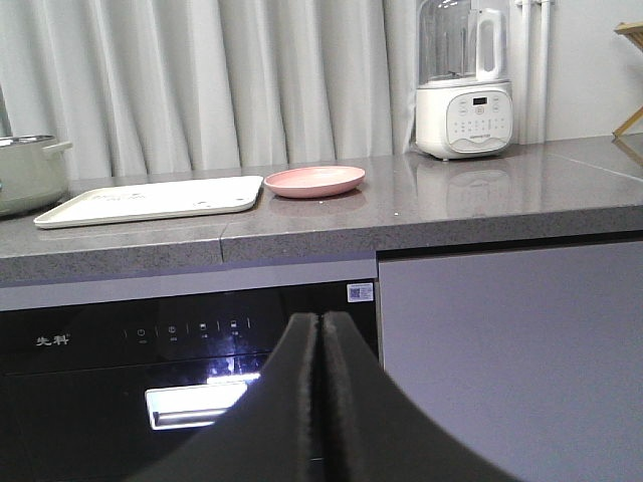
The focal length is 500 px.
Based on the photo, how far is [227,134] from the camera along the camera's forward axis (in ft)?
4.32

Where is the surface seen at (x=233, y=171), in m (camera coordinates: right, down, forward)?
(-0.227, -0.143, 1.294)

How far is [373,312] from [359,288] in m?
0.05

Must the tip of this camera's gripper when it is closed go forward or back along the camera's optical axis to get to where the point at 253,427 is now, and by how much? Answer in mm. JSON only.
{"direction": "back", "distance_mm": 50}

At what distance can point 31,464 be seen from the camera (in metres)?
0.84

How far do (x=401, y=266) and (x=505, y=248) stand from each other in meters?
0.16

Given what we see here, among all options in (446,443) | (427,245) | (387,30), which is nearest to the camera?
(446,443)

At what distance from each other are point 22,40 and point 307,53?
721 mm

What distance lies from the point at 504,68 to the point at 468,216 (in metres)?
0.56

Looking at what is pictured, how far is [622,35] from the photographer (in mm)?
1267

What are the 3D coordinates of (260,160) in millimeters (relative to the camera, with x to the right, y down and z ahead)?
(-163, -180, 1353)

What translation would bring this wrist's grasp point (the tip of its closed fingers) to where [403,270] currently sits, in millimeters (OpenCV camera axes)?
(125, 38, 639)

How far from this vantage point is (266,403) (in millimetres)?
78

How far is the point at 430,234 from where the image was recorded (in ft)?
2.40

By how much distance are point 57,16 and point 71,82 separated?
15.8 cm

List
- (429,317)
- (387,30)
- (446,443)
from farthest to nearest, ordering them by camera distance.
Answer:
(387,30) > (429,317) > (446,443)

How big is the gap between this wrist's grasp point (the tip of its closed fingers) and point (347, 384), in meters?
0.04

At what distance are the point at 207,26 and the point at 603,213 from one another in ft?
3.21

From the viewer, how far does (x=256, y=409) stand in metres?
0.08

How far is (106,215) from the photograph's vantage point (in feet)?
2.84

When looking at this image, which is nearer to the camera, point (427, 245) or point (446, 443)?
point (446, 443)

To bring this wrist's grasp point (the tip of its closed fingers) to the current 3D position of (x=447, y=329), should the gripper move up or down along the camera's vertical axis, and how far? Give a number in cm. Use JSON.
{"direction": "down", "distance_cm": 13.4}

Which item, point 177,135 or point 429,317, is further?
point 177,135

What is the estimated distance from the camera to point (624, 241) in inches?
29.40

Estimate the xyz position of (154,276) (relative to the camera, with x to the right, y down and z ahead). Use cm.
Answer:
(-25.0, 7.6, 75.1)

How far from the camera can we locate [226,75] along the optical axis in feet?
4.18

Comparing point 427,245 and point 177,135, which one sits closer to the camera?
point 427,245
